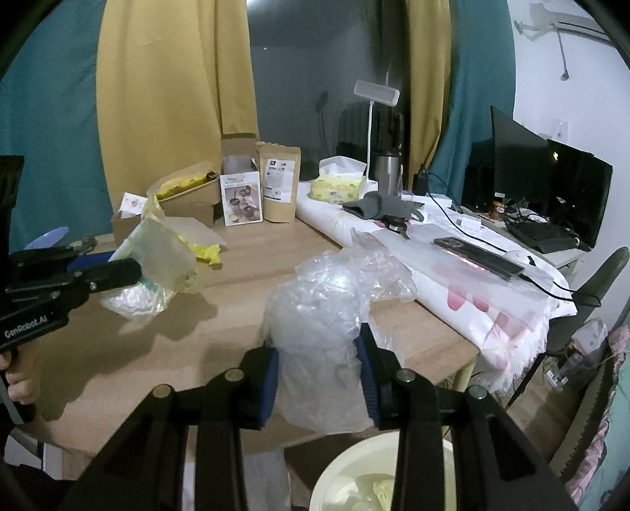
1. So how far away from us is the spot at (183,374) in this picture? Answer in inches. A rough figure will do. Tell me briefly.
Looks like 8 inches.
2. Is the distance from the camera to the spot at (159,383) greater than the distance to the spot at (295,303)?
yes
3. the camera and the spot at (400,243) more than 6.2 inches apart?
yes
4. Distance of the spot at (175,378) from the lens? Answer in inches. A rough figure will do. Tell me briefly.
That's 8 inches.
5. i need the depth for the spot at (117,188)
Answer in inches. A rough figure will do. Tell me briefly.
The camera is 19 inches from the spot at (117,188).
